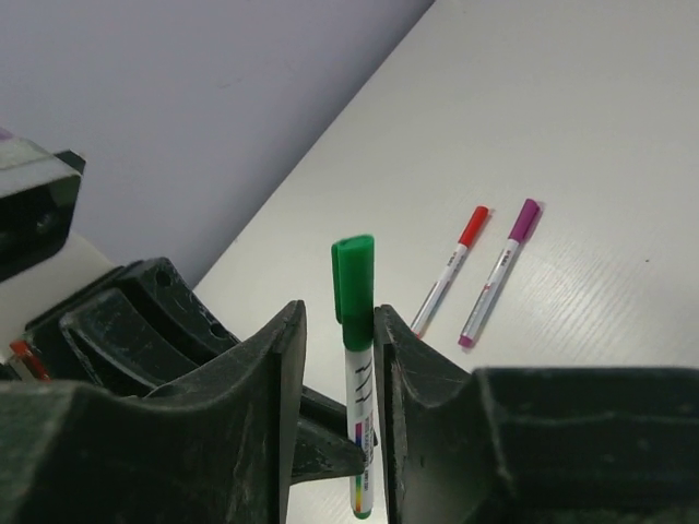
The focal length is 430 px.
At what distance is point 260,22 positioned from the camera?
0.607 m

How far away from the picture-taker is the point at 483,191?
0.420m

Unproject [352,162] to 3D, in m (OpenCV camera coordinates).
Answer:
(-0.008, -0.131, 0.583)

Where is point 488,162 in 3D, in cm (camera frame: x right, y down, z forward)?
(13.3, -9.8, 43.6)

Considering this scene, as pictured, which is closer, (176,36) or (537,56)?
(537,56)

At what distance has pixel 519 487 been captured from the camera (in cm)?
3.5

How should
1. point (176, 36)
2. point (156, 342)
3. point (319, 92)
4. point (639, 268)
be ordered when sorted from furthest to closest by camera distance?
point (319, 92), point (176, 36), point (639, 268), point (156, 342)

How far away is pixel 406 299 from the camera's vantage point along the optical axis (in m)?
0.410

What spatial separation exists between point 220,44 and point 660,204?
563 mm

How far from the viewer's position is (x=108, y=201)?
60.5 cm

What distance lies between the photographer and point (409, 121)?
55.3 centimetres

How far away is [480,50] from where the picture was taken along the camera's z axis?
53.8 centimetres

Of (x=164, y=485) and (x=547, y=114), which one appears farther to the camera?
(x=547, y=114)

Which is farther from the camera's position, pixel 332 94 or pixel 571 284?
pixel 332 94

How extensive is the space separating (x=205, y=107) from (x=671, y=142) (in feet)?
1.839

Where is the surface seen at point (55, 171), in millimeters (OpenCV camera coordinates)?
(-104, -30, 145)

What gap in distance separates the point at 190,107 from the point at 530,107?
0.452 m

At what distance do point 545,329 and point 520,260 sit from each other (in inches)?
2.57

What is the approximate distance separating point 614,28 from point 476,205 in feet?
0.749

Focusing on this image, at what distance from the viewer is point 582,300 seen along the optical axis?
31.2cm

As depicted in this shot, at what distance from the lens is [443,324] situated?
37.2 cm

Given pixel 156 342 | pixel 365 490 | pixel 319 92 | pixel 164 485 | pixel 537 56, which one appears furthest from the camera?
pixel 319 92

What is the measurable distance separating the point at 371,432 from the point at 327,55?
0.641 m
